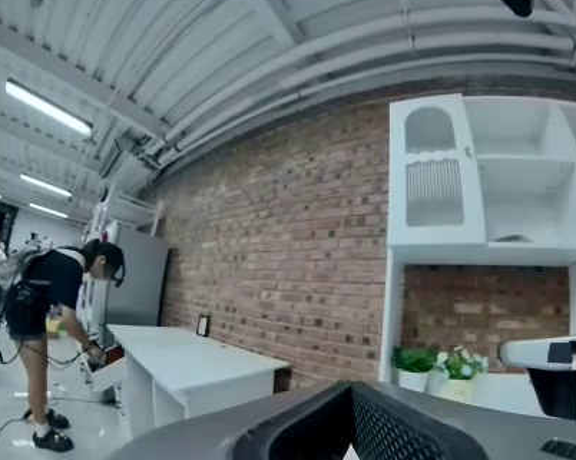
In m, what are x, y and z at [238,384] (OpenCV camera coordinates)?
(-0.234, 0.611, 0.759)

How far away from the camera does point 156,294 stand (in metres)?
1.916

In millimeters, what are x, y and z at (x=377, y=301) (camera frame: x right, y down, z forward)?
(394, 316, 870)

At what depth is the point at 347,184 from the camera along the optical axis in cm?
119.2

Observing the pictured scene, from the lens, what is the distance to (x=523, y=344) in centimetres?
10.7

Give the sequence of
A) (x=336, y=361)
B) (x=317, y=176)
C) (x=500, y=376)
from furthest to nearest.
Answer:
(x=317, y=176) → (x=336, y=361) → (x=500, y=376)

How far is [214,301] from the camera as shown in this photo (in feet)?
5.009

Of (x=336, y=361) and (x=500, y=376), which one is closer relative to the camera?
(x=500, y=376)

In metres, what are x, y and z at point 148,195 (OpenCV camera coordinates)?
(-2.144, -0.577, 3.281)

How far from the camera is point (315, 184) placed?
132.3 cm

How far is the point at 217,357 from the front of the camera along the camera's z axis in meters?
0.997

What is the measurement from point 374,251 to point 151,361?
3.667 feet

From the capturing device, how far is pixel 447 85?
1.055 meters

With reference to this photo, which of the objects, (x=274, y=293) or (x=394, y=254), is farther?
(x=274, y=293)

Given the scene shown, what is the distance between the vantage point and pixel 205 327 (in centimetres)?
147.3

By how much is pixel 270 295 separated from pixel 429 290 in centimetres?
86.0

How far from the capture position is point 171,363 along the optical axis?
813 mm

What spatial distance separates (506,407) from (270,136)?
218.2 cm

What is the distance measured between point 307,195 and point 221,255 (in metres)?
0.783

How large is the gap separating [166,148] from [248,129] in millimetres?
1079

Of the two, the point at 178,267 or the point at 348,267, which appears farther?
the point at 178,267

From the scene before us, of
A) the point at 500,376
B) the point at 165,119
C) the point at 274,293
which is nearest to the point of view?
the point at 500,376

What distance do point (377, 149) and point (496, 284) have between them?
3.066ft
